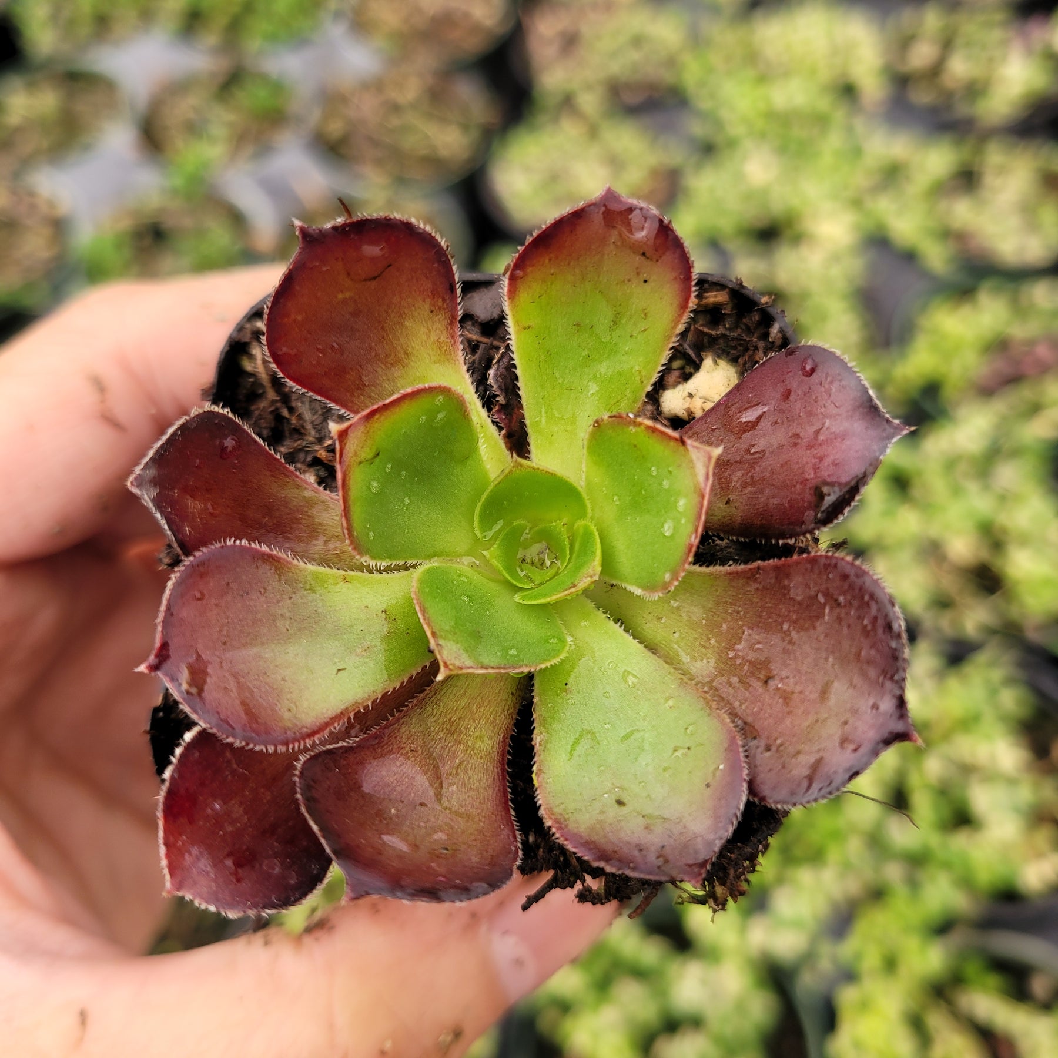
Report the depth value at the aeonium rosette.
1: 7.8 centimeters
2: 14.4 centimeters
=> 2: 14.4 centimeters
Estimate the depth separation of the spot at pixel 206,315 relative to the spot at pixel 308,455.
1: 3.4 centimeters
2: 1.8 centimeters
=> 1: 3.4 centimeters
Let me check the distance from the aeonium rosette at 507,582 to the spot at pixel 791,513.
1: 3.4 centimeters
2: 0.5 centimeters
3: 0.9 centimeters
4: 1.8 centimeters
=> 1: 3.4 centimeters
Less than 30 centimeters from the camera: is that where the spot at pixel 415,890 is?
1: Yes
2: No
=> 1: Yes
What's the camera depth reading for the spot at pixel 791,513?
1: 6.7 centimeters
2: 13.7 centimeters
=> 2: 13.7 centimeters
